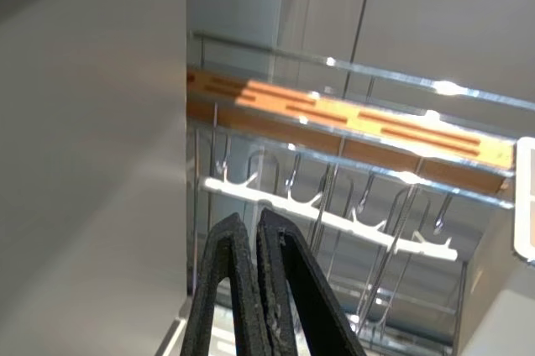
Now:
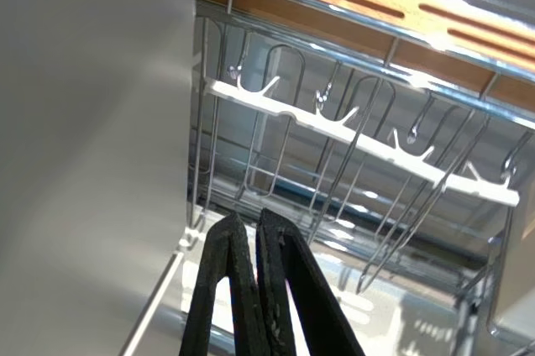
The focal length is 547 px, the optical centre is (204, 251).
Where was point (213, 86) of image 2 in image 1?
[205, 182]
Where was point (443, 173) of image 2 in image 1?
[393, 238]
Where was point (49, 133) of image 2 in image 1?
[91, 174]
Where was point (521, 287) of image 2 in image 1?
[472, 327]
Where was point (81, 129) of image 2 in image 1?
[110, 178]
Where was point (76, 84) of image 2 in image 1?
[107, 145]
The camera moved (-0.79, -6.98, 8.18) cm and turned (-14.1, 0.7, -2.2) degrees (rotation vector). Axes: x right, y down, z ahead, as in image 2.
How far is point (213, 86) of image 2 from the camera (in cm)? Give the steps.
In image 1: (205, 182)
Lens distortion: small
With the camera's turn undone = (205, 182) rotated by (14.1, -0.7, 2.2) degrees = (204, 38)
Parallax in y = 38 - 86 = -48 px
Pixels from centre = 38 - 251 = -213 px
Depth = (focal length * move down - pixels from centre * move ahead) / parallax = (547 * (-6.98) - (-213) * 8.18) / (-48) = (-3818.06 - (-1742.34)) / (-48) = -2075.72 / (-48) = 43.2 cm
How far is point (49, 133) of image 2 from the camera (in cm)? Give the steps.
In image 1: (91, 174)
Lens distortion: small
With the camera's turn undone = (91, 174) rotated by (14.1, -0.7, 2.2) degrees = (82, 23)
Parallax in y = 23 - 133 = -110 px
Pixels from centre = 23 - 251 = -228 px
Depth = (focal length * move down - pixels from centre * move ahead) / parallax = (547 * (-6.98) - (-228) * 8.18) / (-110) = (-3818.06 - (-1865.04)) / (-110) = -1953.02 / (-110) = 17.8 cm
